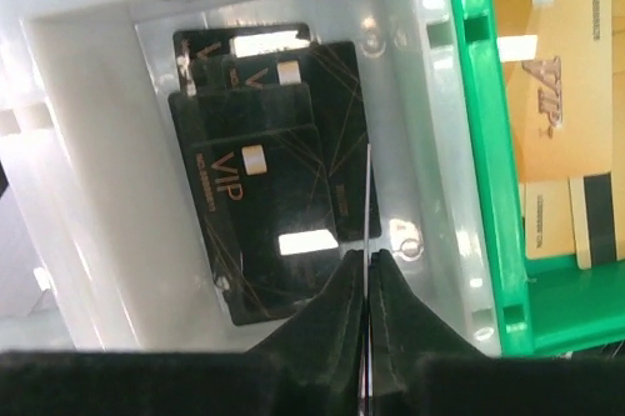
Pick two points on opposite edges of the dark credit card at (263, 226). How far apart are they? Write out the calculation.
Actual span ≈ 5.5 cm
Edge pixels: (204, 237), (331, 215)
Span in the image = √((331 − 204)² + (237 − 215)²) = 129 px
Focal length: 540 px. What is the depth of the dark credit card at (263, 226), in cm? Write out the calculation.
Distance = focal length × actual span ÷ span in the image = 540 × 5.5 ÷ 129 = 23.0 cm
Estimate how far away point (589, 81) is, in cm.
22.2
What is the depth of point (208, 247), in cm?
23.2
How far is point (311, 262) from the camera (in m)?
0.24
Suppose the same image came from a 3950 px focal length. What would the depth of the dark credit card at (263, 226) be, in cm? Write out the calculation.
Distance = focal length × actual span ÷ span in the image = 3950 × 5.5 ÷ 129 = 168.4 cm
